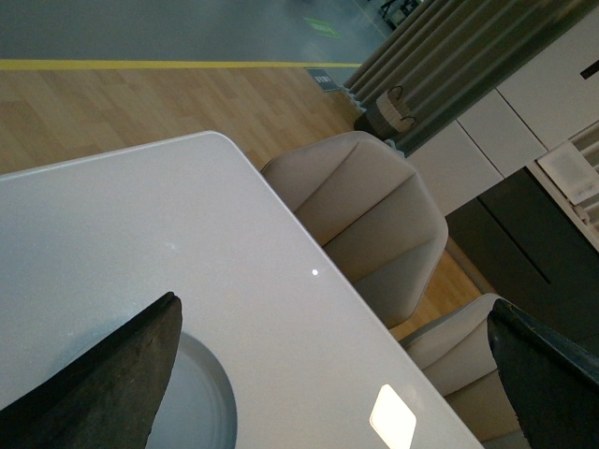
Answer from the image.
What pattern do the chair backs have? They have seam lines fanning out across the upholstery, a bit like a shell.
Please tell me the depth of the plate located at (201, 402) as seen from the camera. Measure in centimetres. Digits only. 43.1
In this photo, does the point at (132, 184) lie less than 20 cm from the point the shot was taken from? No.
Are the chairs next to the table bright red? No, they're beige.
In three-dimensional space, how far apart are the point at (76, 180) and the point at (197, 383) in centimetres? Digits only. 32.0
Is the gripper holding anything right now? No, the jaws are open with nothing held between them.
From the plate located at (201, 402), how far is the point at (132, 184) in centimetres? Digits only. 33.4
